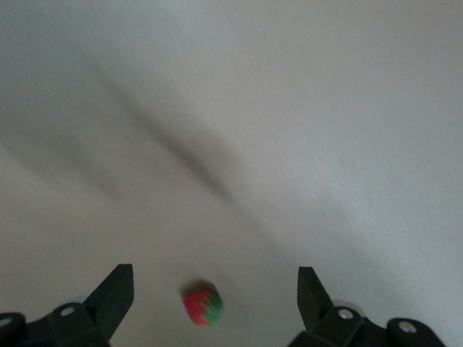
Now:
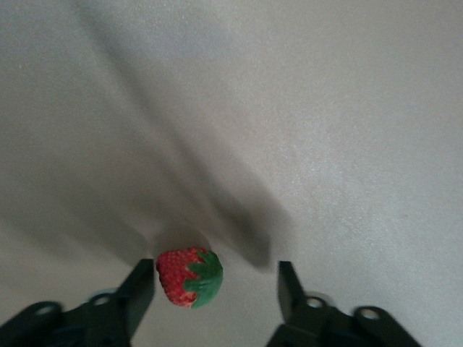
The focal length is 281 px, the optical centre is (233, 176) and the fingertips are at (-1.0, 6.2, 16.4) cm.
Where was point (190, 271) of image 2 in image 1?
[205, 306]
